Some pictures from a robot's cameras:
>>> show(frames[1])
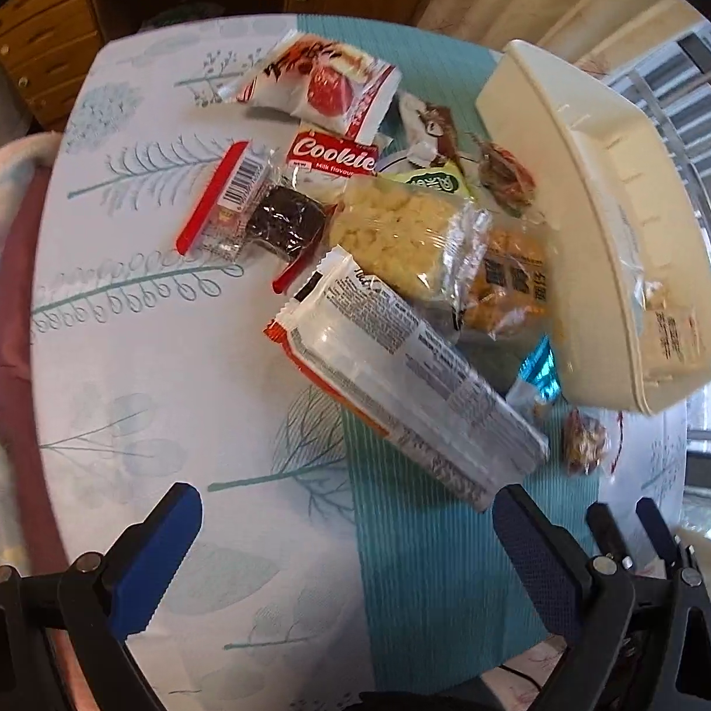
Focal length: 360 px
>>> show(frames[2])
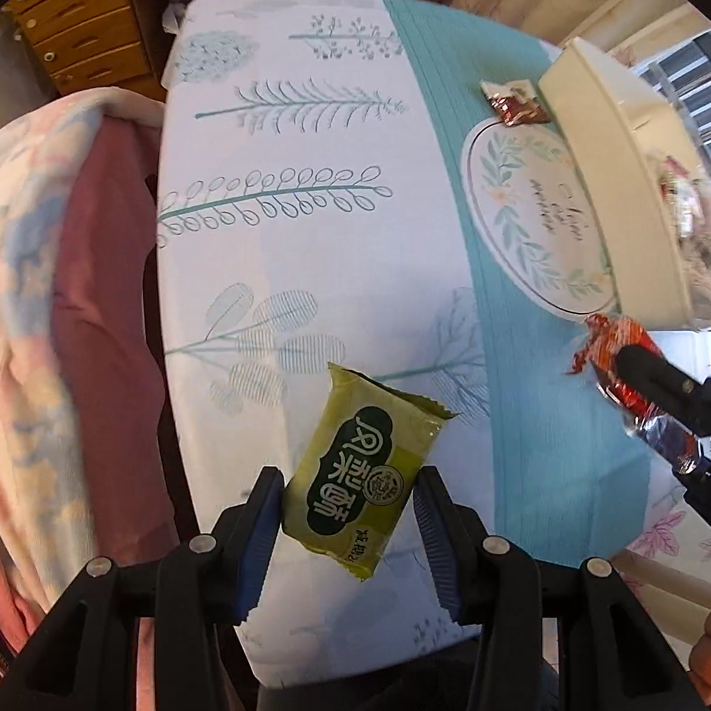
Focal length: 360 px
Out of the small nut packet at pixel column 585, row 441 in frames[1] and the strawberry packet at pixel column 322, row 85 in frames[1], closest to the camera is the strawberry packet.
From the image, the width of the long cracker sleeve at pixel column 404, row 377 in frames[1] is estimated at 6 cm.
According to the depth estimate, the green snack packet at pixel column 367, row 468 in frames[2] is 11 cm from the camera.
